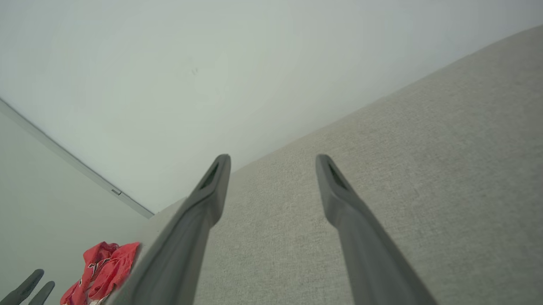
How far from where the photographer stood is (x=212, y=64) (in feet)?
1.819

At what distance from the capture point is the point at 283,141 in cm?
65.5

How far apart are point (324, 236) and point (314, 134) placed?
240mm

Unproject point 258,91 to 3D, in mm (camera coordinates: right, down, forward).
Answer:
(-35, -165, 578)

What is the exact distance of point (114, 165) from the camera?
0.820 m

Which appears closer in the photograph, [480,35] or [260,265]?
[260,265]

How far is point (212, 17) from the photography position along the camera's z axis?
49.4cm

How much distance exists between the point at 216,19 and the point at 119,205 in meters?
0.826

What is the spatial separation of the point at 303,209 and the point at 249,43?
419 mm

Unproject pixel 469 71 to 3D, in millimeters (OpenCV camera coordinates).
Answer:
(291, -120, 304)

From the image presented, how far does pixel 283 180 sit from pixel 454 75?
0.311m

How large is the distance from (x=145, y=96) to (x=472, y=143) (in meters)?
0.737

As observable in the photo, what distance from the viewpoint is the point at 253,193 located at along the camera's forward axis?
393mm

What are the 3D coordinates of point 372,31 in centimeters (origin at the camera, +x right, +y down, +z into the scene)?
(22.5, -26.9, 46.8)

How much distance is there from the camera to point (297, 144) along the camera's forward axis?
17.83 inches

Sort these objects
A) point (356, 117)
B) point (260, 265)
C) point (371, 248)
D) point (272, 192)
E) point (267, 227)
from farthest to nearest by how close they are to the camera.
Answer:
point (356, 117), point (272, 192), point (267, 227), point (260, 265), point (371, 248)

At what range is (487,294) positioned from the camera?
13.7cm

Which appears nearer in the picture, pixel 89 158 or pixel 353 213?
pixel 353 213

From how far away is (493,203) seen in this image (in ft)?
0.555

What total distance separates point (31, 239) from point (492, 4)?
53.08 inches

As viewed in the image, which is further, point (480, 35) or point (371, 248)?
point (480, 35)

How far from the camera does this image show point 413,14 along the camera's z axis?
44.1 centimetres

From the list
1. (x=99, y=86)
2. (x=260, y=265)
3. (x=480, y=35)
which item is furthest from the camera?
(x=99, y=86)
